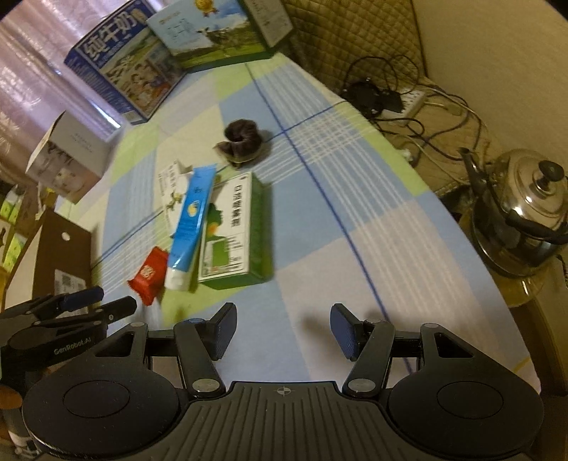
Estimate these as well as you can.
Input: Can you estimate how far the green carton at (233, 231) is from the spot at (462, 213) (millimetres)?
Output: 556
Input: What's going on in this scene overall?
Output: A black two-fingered gripper is open above a table covered with a blue, green and white plaid cloth. A green and white box, a blue and white tube, a red packet and a dark brown object sit near the middle, with more boxes along the far and left sides. On the right, a shiny metal kettle and a tangle of black cables and plugs sit beside the table.
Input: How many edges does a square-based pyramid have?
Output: Eight edges
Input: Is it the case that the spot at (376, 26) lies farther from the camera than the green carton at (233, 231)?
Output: yes
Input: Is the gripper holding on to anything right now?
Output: No, it's empty.
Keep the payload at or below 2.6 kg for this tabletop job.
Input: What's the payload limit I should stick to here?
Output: The payload limit for this job is 2.6 kg.
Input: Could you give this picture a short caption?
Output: A black gripper reaches over a table with a plaid cloth, a few small items and some boxes.
